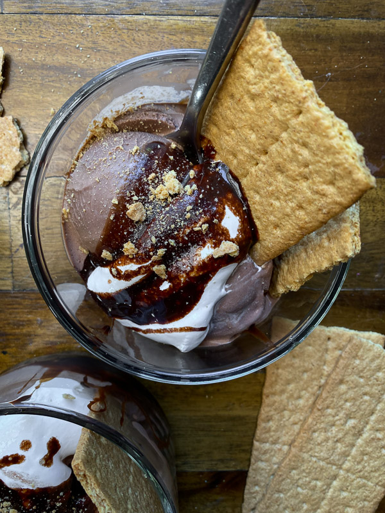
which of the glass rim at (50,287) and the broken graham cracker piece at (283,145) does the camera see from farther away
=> The glass rim.
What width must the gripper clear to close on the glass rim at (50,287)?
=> 10.3 cm.
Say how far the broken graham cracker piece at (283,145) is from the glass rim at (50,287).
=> 9.4 cm.
